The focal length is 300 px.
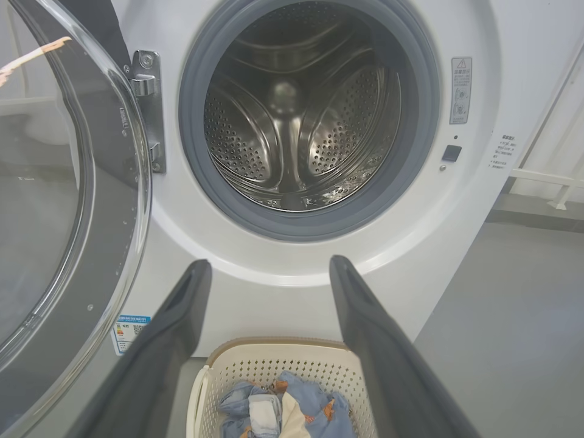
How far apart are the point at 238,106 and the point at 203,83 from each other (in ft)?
0.972

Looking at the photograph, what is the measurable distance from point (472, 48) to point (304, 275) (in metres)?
0.374

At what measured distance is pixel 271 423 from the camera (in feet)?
1.389

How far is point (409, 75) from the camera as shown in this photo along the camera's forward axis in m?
0.358

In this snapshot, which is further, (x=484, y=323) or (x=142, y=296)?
(x=484, y=323)

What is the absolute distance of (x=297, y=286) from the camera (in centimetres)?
48.9

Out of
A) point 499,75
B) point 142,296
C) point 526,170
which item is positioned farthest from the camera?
point 526,170

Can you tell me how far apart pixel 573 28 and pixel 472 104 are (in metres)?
0.127

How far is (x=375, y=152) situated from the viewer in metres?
0.461

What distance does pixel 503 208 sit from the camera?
136.3cm

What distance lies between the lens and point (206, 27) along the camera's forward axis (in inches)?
11.59

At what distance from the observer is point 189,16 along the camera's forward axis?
284 millimetres

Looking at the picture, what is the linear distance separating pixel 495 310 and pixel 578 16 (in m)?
0.760

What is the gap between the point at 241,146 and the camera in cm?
63.2

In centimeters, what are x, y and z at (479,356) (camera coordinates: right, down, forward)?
(42.7, 31.5, 70.3)

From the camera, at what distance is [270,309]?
20.08 inches

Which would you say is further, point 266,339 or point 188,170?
point 266,339

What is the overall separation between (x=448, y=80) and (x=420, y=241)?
0.739ft

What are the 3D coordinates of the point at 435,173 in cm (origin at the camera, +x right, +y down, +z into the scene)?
(19.9, -6.3, 42.6)

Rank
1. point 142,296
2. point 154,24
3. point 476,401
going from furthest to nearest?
point 476,401 → point 142,296 → point 154,24

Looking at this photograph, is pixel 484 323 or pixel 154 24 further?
pixel 484 323

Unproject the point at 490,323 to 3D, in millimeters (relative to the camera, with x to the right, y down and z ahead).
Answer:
(519, 274, 808)

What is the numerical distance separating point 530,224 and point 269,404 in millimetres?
1488
